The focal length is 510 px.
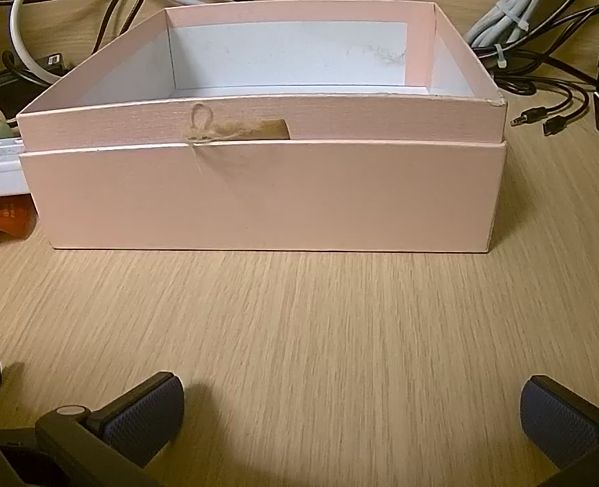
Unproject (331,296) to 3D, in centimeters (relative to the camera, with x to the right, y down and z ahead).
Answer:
(1.2, 2.1, 19.7)

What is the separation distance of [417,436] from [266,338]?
0.065 meters

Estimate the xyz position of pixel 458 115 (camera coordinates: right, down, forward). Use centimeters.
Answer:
(5.7, -4.7, 17.5)

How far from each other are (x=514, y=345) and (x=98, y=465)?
14.8cm

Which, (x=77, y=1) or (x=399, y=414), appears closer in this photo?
(x=399, y=414)

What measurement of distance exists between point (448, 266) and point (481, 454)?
0.090 m

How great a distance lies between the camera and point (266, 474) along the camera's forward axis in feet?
0.448

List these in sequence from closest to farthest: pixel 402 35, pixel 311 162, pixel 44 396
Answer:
pixel 44 396 < pixel 311 162 < pixel 402 35

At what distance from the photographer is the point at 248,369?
170 mm

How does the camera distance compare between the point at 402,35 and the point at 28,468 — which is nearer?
the point at 28,468

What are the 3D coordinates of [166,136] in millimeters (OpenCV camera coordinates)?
(-52, -42, 190)

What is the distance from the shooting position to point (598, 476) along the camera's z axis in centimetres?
6.2

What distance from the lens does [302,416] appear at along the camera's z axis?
153 millimetres

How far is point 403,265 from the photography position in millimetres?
210

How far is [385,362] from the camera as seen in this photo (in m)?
0.169

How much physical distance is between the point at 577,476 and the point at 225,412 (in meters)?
0.115

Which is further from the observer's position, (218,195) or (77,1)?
(77,1)

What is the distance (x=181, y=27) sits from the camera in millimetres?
344

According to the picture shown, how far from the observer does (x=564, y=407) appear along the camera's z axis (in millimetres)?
97

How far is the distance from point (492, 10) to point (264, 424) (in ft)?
1.154

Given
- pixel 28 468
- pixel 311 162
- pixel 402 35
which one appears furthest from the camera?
pixel 402 35

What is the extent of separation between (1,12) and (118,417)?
460 millimetres

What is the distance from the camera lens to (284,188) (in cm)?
20.2
